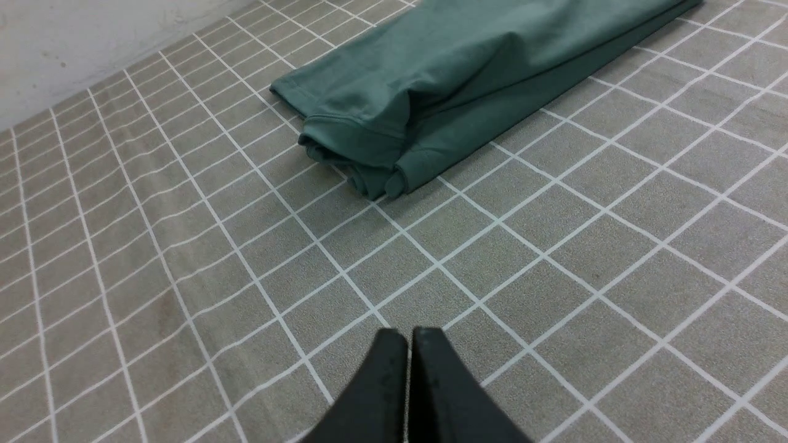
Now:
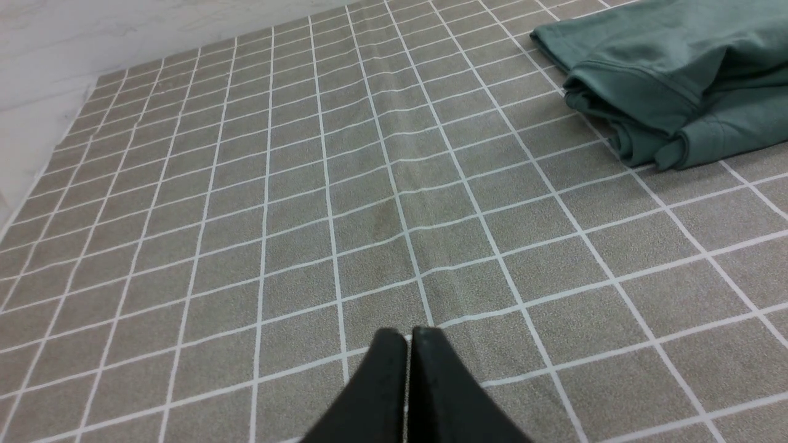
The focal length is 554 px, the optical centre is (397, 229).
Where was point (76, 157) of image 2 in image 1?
out of view
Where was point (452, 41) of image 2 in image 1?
[202, 107]
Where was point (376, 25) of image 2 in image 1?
[123, 104]
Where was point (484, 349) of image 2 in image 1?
[279, 412]
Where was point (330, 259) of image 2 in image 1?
[120, 372]
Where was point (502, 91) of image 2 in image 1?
[256, 151]
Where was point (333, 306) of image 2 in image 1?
[133, 420]
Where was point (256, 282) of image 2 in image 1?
[47, 421]
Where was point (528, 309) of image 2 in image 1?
[310, 359]
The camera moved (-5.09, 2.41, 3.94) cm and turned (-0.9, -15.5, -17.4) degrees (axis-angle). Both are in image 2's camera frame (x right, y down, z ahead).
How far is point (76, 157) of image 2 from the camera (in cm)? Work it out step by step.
Same point in image 1: out of view, so can't triangulate
Depth ≈ 55.0 cm
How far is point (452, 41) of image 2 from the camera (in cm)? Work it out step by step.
Same point in image 1: (202, 107)
Lens distortion: small
With the camera's turn undone = (202, 107) rotated by (0.9, 15.5, 17.4) degrees = (401, 75)
Parallax in x = 401 − 452 = -51 px
Pixels from centre = 401 − 397 = 4 px
Depth = (focal length × move right − pixels from centre × move ahead) / parallax = (554 × (-5.09) − 4 × 3.94) / (-51) = (-2819.86 − 15.76) / (-51) = -2835.62 / (-51) = 55.6 cm
